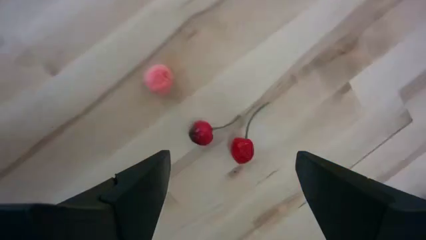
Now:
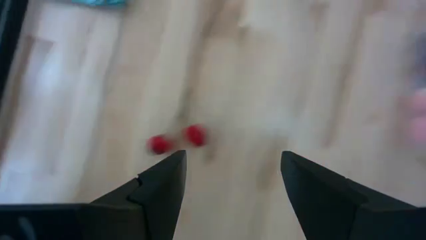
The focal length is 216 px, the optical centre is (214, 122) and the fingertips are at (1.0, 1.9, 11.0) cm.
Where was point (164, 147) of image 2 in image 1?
[205, 139]
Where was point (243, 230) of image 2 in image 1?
out of view
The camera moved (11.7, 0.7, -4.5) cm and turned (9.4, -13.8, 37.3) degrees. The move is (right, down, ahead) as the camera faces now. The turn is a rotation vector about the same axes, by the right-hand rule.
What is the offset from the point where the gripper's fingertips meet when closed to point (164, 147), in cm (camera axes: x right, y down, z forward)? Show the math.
In image 1: (205, 139)
Lens distortion: small
Without the rotation = (205, 139) rotated by (-9.4, 13.8, -37.3) degrees = (279, 159)
Parallax in x = 279 - 164 = 115 px
Pixels from centre = 279 - 214 = 65 px
Depth = (focal length · move right - pixels from centre · move ahead) / parallax = (216 · 11.7 - 65 · (-4.5)) / 115 = (2527.2 - (-292.5)) / 115 = 2819.7 / 115 = 24.5 cm
Right of the camera = (x - centre x) · depth / focal length = (164 - 214) · 24.5 / 216 = -5.7 cm
Down from the camera = (y - centre y) · depth / focal length = (147 - 122) · 24.5 / 216 = 2.8 cm
From the fingertips = (right, down, depth) - fingertips = (-5.7, 2.8, 24.5) - (1.0, 1.9, 11.0) = (-6.7, 0.9, 13.5) cm
Would the fingertips close on that exact spot? no
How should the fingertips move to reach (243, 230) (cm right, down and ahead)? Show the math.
In image 1: out of view, so can't triangulate
Depth ≈ 24.8 cm
Right of the camera = (x - centre x) · depth / focal length = (243 - 214) · 24.8 / 216 = 3.3 cm
Down from the camera = (y - centre y) · depth / focal length = (230 - 122) · 24.8 / 216 = 12.4 cm
From the fingertips = (right, down, depth) - fingertips = (3.3, 12.4, 24.8) - (1.0, 1.9, 11.0) = (2.3, 10.5, 13.8) cm
Would the fingertips close on that exact spot? no
